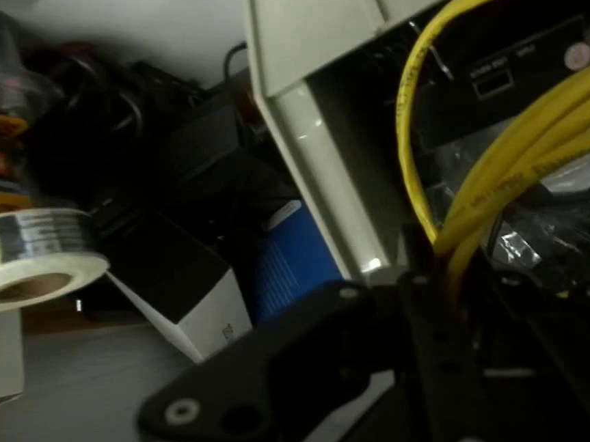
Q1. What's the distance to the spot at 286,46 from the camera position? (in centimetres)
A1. 19.8 cm

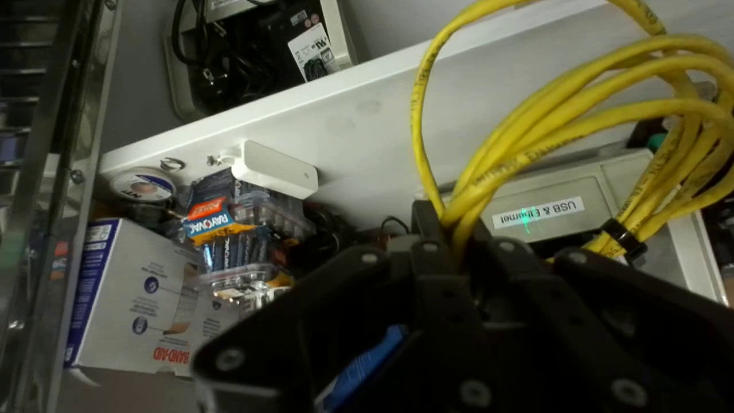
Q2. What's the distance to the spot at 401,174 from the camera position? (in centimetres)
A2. 37.7 cm

